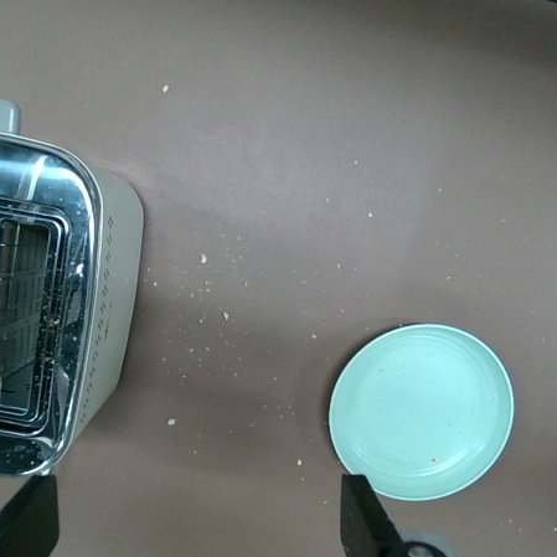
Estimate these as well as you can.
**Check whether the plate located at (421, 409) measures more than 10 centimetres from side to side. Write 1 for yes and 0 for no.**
1

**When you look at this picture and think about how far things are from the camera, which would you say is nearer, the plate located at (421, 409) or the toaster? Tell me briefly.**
The toaster.

